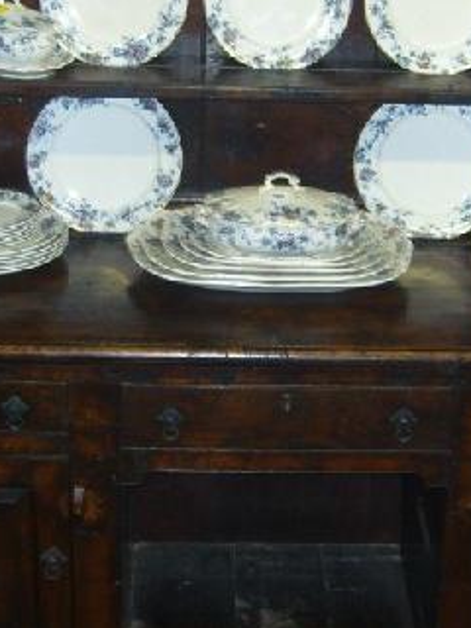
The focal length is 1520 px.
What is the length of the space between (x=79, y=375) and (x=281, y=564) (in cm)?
86

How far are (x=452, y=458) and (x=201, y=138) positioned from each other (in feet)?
2.56

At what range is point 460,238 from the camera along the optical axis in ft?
9.23

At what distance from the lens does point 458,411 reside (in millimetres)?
2445

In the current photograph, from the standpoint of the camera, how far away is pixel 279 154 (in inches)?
112

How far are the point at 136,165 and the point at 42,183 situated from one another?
178 millimetres

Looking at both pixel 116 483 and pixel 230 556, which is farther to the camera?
pixel 230 556

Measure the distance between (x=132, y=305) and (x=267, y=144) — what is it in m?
0.49

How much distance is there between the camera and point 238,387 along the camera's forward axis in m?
2.43

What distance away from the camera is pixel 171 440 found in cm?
247

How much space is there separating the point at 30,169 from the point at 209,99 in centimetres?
37

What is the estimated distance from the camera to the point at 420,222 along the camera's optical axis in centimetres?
281

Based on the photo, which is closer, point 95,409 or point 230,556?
point 95,409

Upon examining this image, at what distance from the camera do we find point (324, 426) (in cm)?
246

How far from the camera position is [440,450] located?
2.48 m

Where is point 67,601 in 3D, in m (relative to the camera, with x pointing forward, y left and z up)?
(2.59, 0.28, -0.48)

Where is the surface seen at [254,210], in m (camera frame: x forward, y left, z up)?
(2.57, -0.03, 0.17)

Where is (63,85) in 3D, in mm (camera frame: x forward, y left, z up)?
(2566, 290, 386)

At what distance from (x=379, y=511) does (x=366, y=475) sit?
0.26 feet

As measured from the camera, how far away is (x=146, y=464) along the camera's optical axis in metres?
2.50
